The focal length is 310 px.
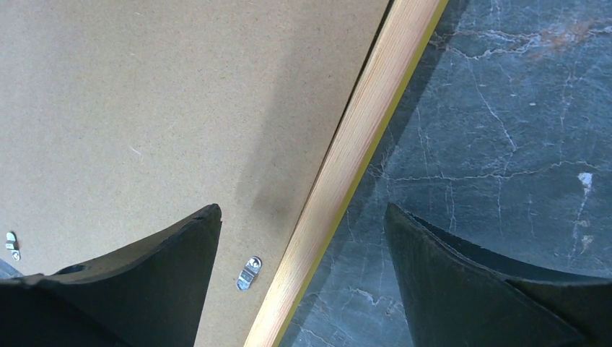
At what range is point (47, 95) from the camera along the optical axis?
20.4 centimetres

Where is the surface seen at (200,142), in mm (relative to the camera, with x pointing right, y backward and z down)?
(-59, -179, -18)

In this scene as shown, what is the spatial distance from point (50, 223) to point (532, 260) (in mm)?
295

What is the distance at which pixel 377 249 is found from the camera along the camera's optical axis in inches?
6.25

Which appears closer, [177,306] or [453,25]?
[177,306]

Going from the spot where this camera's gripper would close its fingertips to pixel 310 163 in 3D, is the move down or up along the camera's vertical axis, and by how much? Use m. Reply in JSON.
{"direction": "up", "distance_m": 0.023}

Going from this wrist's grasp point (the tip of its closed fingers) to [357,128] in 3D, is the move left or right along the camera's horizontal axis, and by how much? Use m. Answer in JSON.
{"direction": "right", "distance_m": 0.021}

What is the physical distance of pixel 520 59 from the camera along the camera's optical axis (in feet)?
0.407

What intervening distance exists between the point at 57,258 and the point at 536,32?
31.4cm

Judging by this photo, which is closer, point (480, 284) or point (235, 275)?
point (480, 284)

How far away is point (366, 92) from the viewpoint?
11.5 cm

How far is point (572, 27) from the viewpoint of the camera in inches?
4.59

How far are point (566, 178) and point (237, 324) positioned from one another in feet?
0.601

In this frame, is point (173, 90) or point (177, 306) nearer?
point (177, 306)

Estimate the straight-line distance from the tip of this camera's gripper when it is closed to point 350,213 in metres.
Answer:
0.028

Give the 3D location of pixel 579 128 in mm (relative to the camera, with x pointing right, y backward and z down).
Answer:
(107, -120, -18)

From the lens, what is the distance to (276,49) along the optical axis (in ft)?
0.503

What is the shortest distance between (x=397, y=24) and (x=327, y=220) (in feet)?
0.253

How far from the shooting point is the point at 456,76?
134mm

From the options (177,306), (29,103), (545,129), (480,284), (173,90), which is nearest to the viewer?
(480,284)

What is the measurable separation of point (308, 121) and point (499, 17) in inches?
3.54

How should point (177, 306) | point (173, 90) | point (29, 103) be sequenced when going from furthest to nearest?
point (29, 103), point (173, 90), point (177, 306)

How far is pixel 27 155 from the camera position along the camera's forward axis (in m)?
0.221

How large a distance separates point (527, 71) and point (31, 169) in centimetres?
30.4

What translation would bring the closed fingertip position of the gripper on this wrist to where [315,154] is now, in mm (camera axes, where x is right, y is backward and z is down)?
(7, -4, -27)

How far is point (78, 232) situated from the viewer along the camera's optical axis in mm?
215

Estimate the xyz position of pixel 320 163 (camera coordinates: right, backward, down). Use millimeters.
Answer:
(8, -153, -6)
